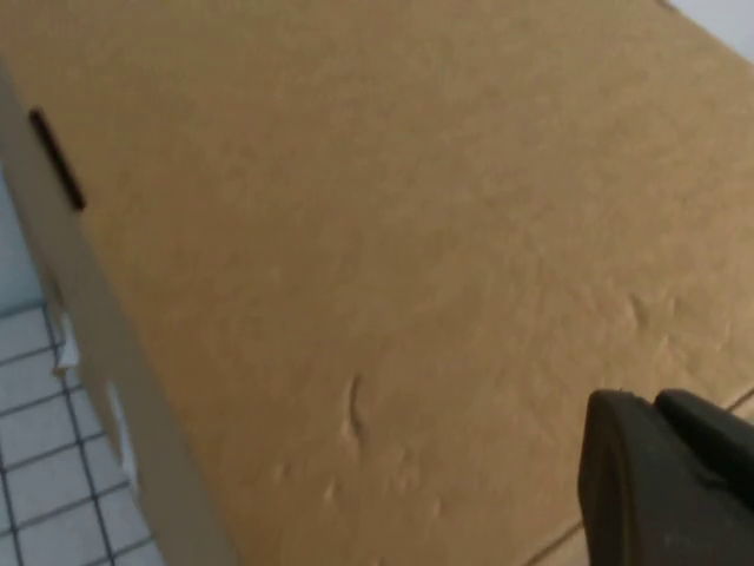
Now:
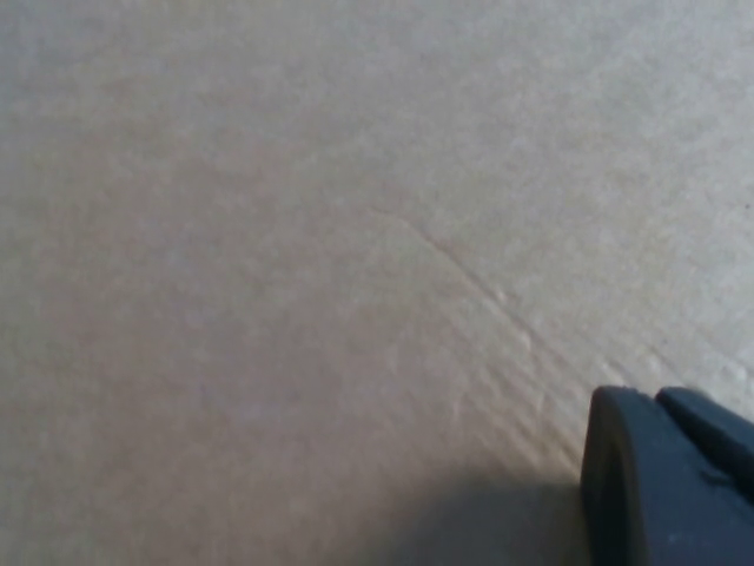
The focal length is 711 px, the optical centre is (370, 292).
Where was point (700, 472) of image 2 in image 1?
on the gripper
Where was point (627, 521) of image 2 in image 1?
on the gripper
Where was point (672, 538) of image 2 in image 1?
on the gripper
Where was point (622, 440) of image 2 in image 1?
on the gripper
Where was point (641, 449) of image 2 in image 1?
on the gripper
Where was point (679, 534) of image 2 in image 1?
on the gripper
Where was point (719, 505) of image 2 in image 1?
on the gripper
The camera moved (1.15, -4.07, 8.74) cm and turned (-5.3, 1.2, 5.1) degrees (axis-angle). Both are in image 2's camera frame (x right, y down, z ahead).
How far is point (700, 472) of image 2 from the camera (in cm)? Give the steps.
Match in image 1: it moves with the camera, so can't triangulate
Depth ~ 8.7 cm
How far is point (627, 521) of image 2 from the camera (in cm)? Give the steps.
Match in image 1: it moves with the camera, so can't triangulate
Depth ~ 7.9 cm
